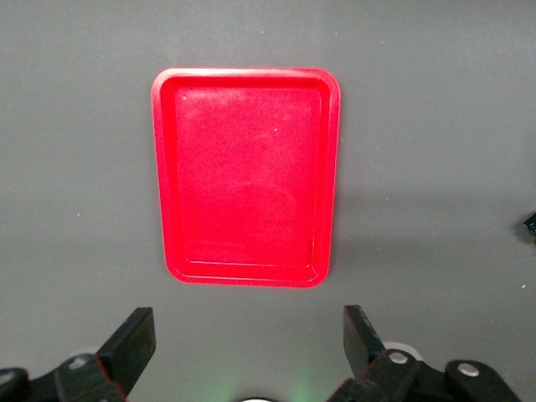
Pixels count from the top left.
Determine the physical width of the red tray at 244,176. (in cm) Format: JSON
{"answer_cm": 27.0}
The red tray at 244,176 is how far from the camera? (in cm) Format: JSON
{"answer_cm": 50.8}
